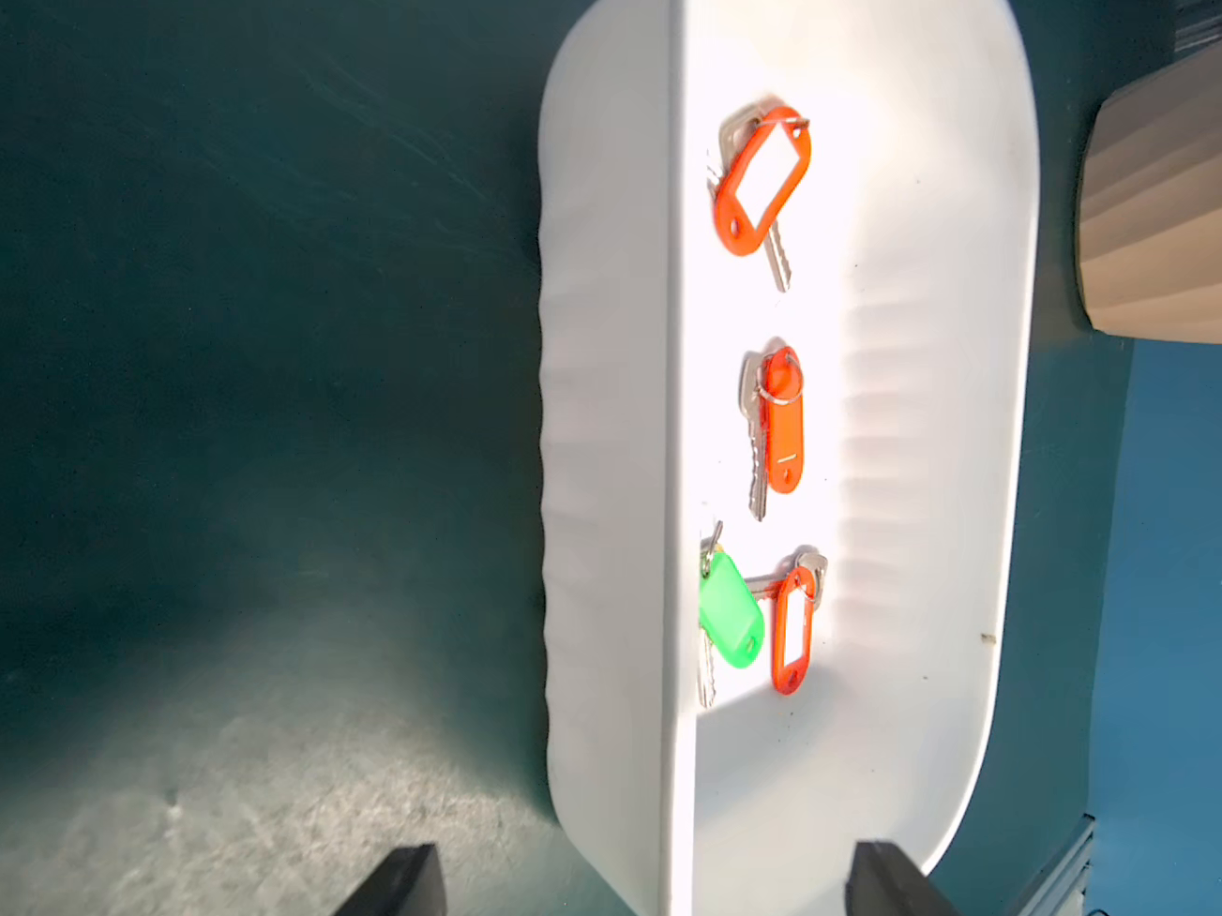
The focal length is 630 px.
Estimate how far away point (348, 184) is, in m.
0.128
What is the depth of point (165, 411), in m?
0.113
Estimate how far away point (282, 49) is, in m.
0.118
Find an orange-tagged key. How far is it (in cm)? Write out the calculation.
Position in the image: (780, 377)
Edge pixels: (780, 348), (782, 492)
Span in the image = √((782 - 780)² + (492 - 348)²) = 144 px
Physical span ≈ 4.7 cm
Depth = focal length · physical span / span in the image = 630 · 4.7 / 144 = 20.6 cm
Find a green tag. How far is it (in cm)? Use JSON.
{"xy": [730, 616], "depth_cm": 20.9}
